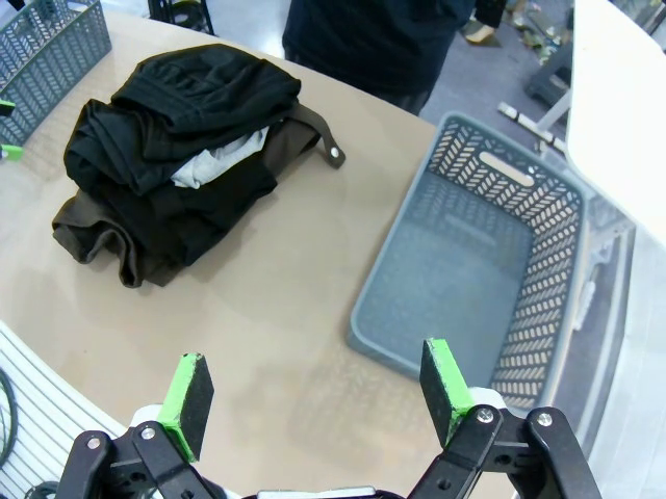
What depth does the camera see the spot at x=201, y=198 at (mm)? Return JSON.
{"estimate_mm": 354}

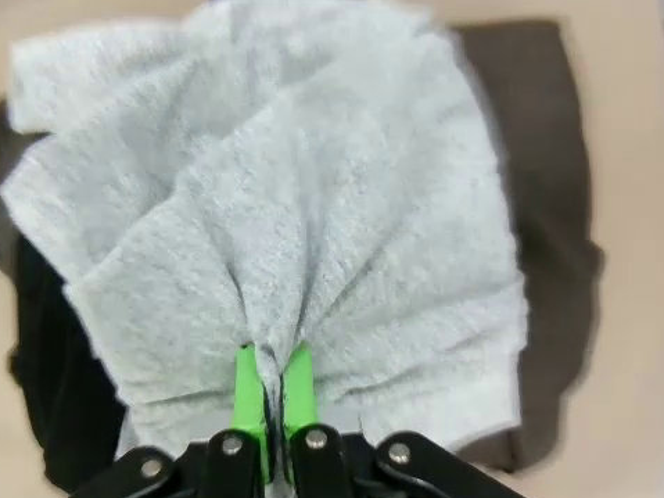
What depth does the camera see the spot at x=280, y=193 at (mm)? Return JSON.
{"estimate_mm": 145}

